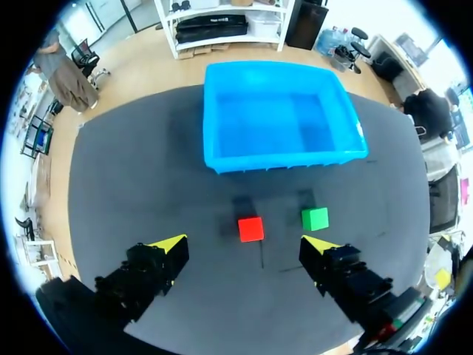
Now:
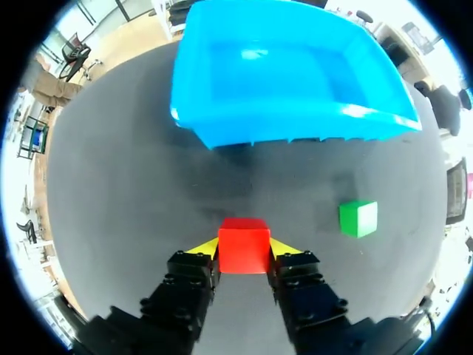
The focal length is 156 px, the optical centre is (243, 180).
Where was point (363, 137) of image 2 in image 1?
[322, 163]
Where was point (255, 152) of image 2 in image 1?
[245, 176]
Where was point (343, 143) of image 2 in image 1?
[305, 169]
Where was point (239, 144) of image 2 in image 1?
[236, 171]
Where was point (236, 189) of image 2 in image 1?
[234, 198]
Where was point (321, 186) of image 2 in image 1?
[287, 197]
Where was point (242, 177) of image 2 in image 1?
[238, 191]
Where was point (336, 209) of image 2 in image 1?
[299, 212]
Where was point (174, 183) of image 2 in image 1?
[196, 193]
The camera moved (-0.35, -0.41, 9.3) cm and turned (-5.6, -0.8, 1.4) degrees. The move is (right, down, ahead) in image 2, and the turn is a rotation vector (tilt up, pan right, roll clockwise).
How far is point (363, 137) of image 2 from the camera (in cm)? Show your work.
In image 1: (322, 163)
Lens distortion: too large to triangulate
Depth ≈ 13.0 cm
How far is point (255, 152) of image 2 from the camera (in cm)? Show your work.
In image 1: (245, 176)
Lens distortion: small
Without the rotation = (245, 176) rotated by (5.6, 0.8, -1.4) degrees = (247, 161)
Disparity in y = 161 - 152 = 9 px, too small to triangulate
Depth ≈ 13.6 cm
